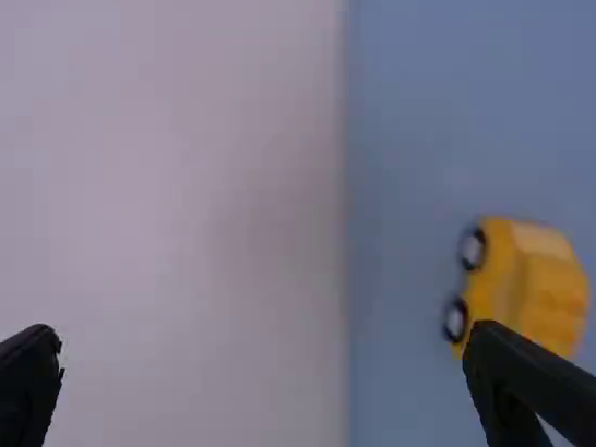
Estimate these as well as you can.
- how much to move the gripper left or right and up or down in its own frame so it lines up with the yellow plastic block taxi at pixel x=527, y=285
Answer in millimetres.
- right by 156 mm, down by 87 mm
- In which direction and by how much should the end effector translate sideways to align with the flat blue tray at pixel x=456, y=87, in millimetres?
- right by 136 mm
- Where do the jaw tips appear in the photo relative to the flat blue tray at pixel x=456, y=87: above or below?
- below
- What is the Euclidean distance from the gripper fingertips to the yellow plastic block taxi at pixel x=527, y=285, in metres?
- approx. 0.221 m
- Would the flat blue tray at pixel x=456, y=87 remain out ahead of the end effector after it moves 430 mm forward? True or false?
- false
